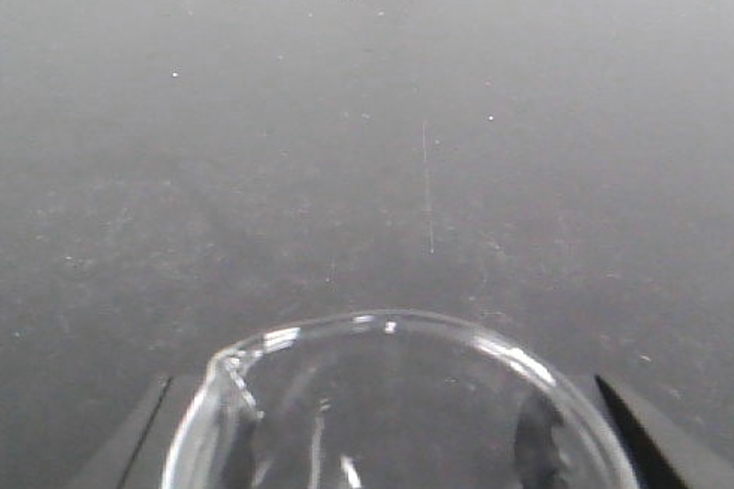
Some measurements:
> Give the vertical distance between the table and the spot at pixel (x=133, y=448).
It's 6.0 cm up.
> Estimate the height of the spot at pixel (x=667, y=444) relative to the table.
It's 6.6 cm up.
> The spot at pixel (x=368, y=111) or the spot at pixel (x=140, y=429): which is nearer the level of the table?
The spot at pixel (x=368, y=111) is lower.
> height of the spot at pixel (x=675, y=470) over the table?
It's 6.9 cm up.
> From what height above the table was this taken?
The camera is at 14.1 cm.
